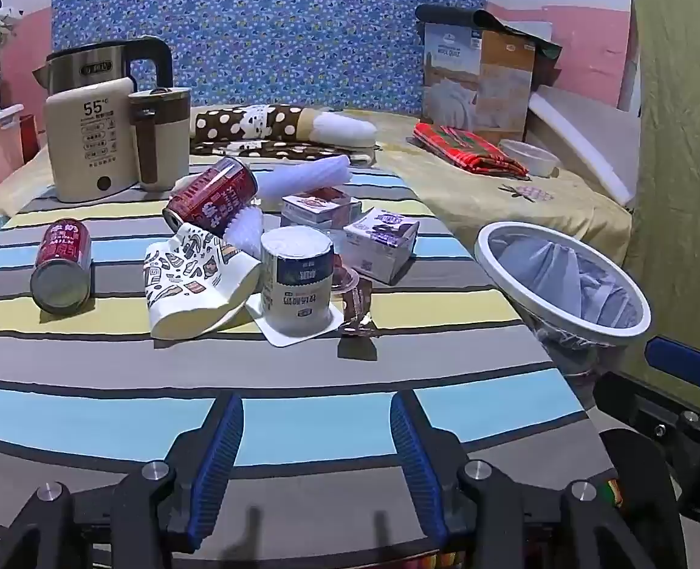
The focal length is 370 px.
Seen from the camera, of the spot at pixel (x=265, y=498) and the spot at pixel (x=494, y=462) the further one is the spot at pixel (x=494, y=462).
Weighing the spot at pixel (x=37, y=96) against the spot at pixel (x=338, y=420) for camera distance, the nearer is the spot at pixel (x=338, y=420).
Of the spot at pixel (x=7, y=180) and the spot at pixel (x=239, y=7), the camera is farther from the spot at pixel (x=239, y=7).
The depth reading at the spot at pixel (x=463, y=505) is 6.8 cm.
